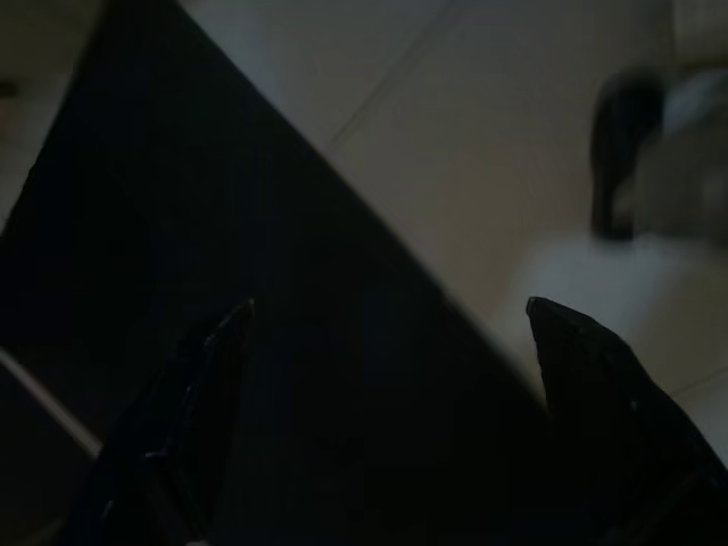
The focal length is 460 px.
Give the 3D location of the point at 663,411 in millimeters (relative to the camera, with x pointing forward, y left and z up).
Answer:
(72, -48, -22)

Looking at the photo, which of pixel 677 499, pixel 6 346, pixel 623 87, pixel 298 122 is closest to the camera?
pixel 677 499

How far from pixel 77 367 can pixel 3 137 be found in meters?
0.461

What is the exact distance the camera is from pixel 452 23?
53.6cm

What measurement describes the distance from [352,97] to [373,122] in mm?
43

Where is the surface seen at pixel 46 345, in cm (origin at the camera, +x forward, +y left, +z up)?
(90.5, 64.2, -14.2)

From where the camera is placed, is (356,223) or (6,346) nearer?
(356,223)

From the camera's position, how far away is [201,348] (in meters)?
0.085

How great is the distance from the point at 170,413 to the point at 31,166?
3.271ft

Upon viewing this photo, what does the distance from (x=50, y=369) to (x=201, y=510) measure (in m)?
1.047

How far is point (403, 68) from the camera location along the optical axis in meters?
0.566

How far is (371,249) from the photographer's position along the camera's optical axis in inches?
25.58

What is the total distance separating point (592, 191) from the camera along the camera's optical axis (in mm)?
544

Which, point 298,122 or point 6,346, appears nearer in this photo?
point 298,122

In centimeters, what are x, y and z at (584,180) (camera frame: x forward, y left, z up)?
(54.2, -26.4, 11.4)

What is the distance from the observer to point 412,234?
2.054 ft

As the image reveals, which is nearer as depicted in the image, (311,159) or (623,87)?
(623,87)

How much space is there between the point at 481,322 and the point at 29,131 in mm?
877

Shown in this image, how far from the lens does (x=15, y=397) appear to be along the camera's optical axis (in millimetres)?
954

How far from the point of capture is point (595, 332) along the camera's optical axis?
0.089 meters

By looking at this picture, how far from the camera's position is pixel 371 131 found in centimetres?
59.9

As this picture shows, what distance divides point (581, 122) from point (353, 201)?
301mm

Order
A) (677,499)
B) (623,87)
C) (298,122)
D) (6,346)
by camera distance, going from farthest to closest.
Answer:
(6,346) → (298,122) → (623,87) → (677,499)
